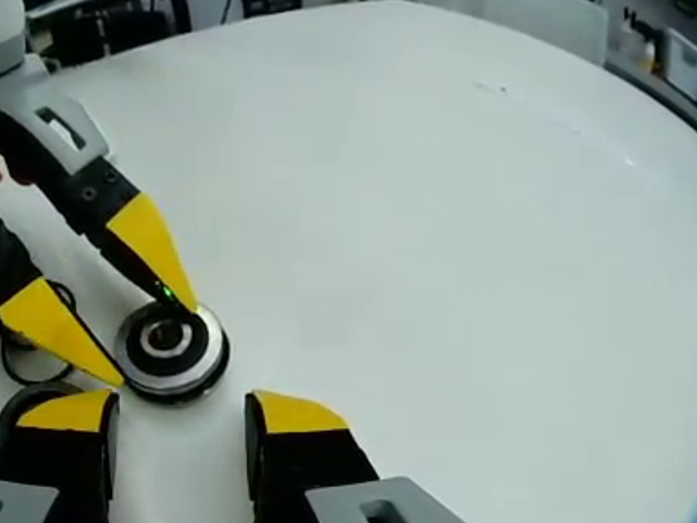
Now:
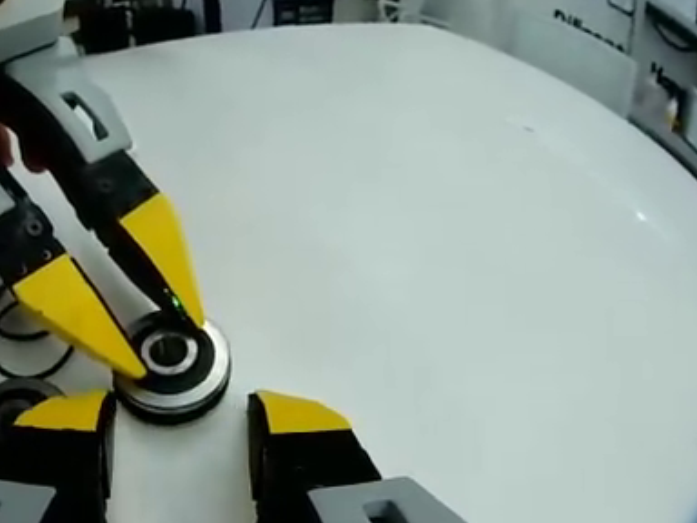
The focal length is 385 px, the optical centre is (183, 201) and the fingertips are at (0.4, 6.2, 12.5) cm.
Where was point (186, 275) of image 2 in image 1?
[175, 267]
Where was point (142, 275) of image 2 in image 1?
[134, 271]
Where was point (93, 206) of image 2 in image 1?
[81, 213]
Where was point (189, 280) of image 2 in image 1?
[179, 272]
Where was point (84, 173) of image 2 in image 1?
[67, 184]
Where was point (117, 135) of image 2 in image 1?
[94, 143]
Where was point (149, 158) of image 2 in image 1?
[127, 162]
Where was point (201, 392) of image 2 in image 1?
[199, 370]
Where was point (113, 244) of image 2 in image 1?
[104, 245]
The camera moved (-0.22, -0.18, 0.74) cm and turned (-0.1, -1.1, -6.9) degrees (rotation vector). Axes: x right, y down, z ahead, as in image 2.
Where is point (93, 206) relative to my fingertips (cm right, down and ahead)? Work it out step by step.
Match in image 1: (81, 213)
Lens distortion: small
Corrected for the turn = (81, 213) rotated by (0.1, 1.1, 6.9) degrees = (88, 200)
Shift in y = 200 - 206 = -6 px, too small to triangulate
Depth ~ 13.3 cm
Right of the camera = (x - centre x) * depth / focal length = (93 - 183) * 13.3 / 385 = -3.1 cm
Down from the camera = (y - centre y) * depth / focal length = (206 - 201) * 13.3 / 385 = 0.2 cm
Offset = (right, down, depth) - fingertips = (-3.1, 0.2, 13.3) - (0.4, 6.2, 12.5) = (-3.5, -6.0, 0.8) cm
Would closing now pinch that exact spot? no
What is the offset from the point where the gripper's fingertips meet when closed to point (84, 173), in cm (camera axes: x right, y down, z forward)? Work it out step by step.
Match in image 1: (67, 184)
Lens distortion: small
Corrected for the turn = (67, 184) rotated by (0.1, 1.1, 6.9) degrees = (78, 170)
Shift in x = 78 - 84 = -6 px, too small to triangulate
Depth ~ 13.1 cm
Right of the camera = (x - centre x) * depth / focal length = (84 - 183) * 13.1 / 385 = -3.4 cm
Down from the camera = (y - centre y) * depth / focal length = (173 - 201) * 13.1 / 385 = -1.0 cm
Offset = (right, down, depth) - fingertips = (-3.4, -1.0, 13.1) - (0.4, 6.2, 12.5) = (-3.8, -7.2, 0.6) cm
Would closing now pinch that exact spot? no
